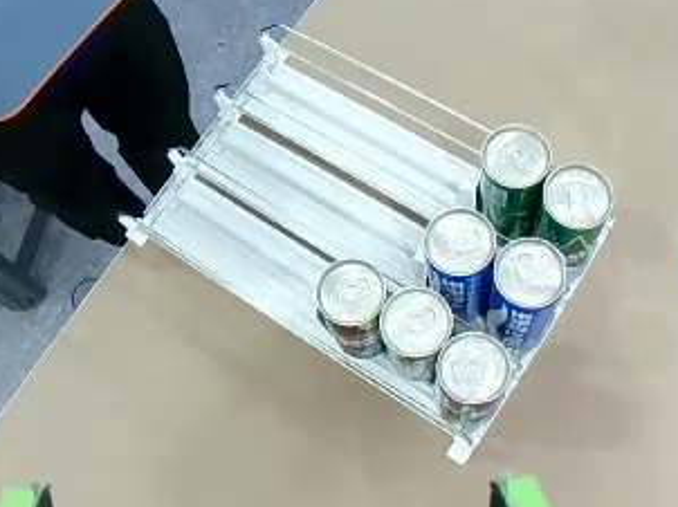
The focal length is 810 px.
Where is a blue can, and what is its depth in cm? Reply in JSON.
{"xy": [459, 234], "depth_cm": 56.1}
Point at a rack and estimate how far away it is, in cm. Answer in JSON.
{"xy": [328, 162], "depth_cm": 75.3}
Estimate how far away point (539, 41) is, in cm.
75.3
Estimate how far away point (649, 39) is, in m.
0.730
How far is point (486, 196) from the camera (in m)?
0.606
